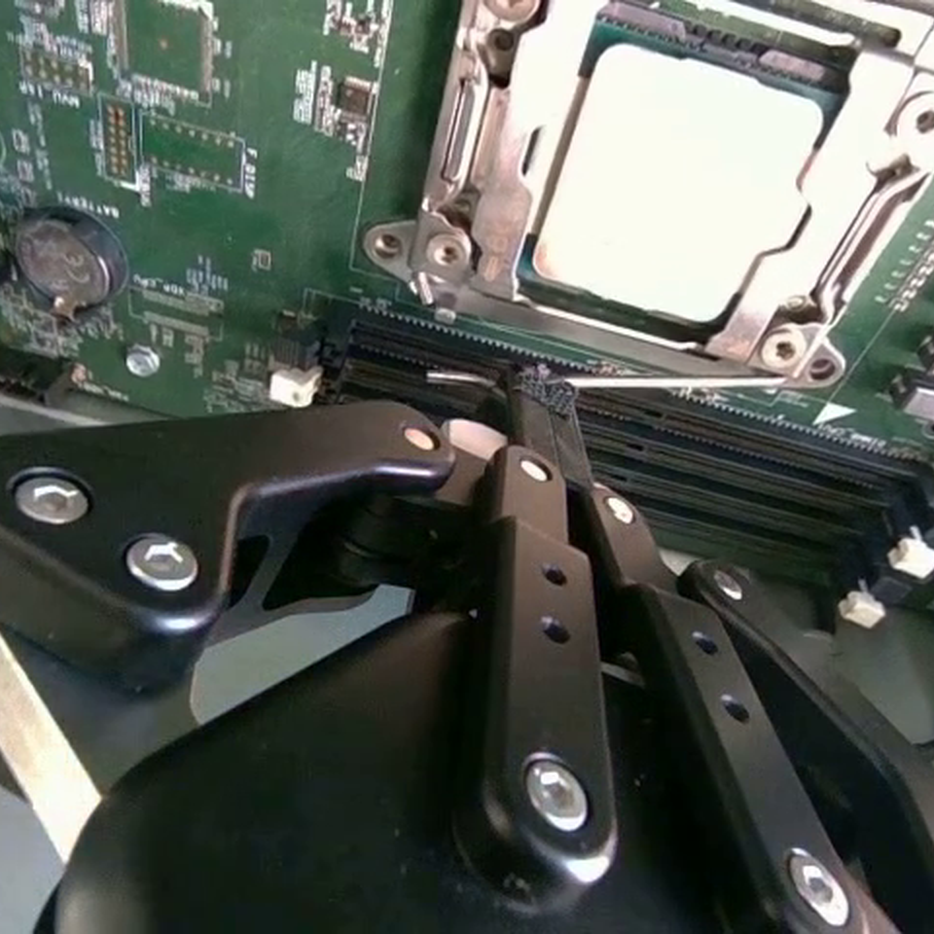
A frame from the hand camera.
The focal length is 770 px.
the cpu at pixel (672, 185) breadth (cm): 4
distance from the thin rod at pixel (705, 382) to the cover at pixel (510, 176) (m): 0.06
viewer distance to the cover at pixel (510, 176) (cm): 14
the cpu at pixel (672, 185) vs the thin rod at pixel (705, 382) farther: thin rod
